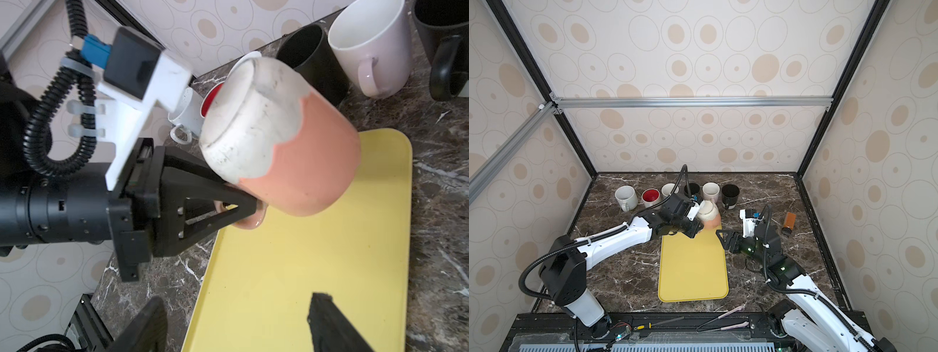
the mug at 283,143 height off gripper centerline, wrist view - 3.7 cm up
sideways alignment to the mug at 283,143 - 2.7 cm to the right
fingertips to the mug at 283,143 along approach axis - 7.0 cm
